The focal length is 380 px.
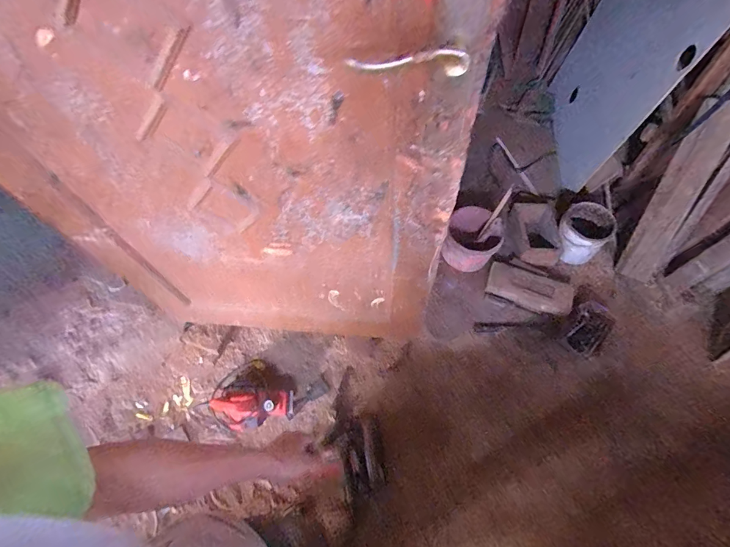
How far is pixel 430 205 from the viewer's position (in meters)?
0.622

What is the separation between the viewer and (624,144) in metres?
1.428

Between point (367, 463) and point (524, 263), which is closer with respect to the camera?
point (367, 463)

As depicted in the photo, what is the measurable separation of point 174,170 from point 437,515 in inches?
45.71

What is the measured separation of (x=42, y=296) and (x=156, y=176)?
105.9 cm

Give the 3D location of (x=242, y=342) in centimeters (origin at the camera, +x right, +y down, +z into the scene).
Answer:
(-43.6, 24.5, 133.5)

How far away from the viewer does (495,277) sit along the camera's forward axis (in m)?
1.389

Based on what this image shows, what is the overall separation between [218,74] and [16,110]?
338mm

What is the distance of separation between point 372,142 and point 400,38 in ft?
0.483

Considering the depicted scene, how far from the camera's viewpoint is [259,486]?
1166 millimetres

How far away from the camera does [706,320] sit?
1.311 metres

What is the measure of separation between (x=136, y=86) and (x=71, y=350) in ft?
3.657

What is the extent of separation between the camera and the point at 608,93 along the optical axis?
1.577m

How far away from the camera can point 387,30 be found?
403 millimetres

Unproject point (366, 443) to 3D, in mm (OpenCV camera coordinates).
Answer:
(5, 566, 1239)

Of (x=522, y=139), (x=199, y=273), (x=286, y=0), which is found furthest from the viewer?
(x=522, y=139)

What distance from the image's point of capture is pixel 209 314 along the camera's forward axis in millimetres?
1189

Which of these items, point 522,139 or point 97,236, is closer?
point 97,236

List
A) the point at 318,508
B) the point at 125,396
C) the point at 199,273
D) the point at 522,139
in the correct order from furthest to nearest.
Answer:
the point at 522,139, the point at 125,396, the point at 318,508, the point at 199,273

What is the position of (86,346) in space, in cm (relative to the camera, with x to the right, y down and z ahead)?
(-91.7, 24.1, 124.3)

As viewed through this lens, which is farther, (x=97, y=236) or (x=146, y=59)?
(x=97, y=236)

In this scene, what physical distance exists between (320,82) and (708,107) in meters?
1.261

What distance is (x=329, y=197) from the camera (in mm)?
647
